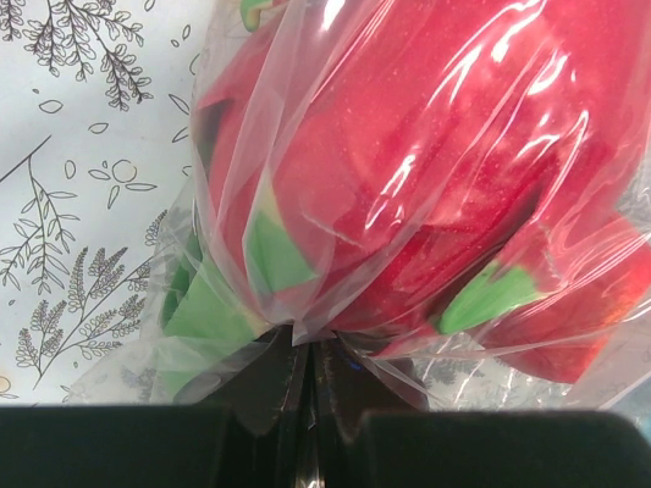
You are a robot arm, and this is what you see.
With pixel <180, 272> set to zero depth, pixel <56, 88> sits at -26 millimeters.
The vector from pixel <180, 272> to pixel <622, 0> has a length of 151 millimeters.
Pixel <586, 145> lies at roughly 108 millimeters from the camera.
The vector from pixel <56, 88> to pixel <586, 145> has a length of 153 millimeters.
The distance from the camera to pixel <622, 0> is 102 millimeters.
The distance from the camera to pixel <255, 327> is 125 millimeters.
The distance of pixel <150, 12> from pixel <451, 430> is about 155 millimeters.
